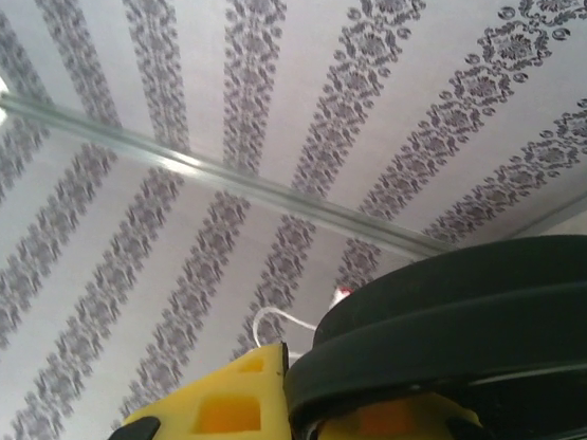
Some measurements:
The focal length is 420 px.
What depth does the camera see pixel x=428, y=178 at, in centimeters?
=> approx. 64.2 cm
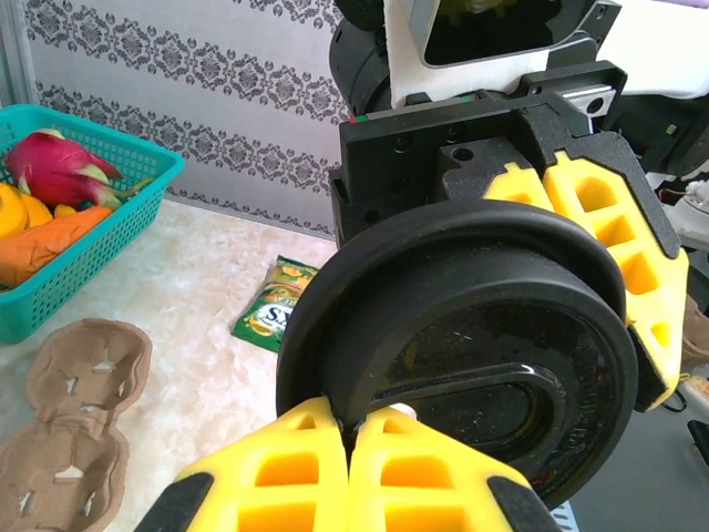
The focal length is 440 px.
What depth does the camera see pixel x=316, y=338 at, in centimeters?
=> approx. 9.3 cm
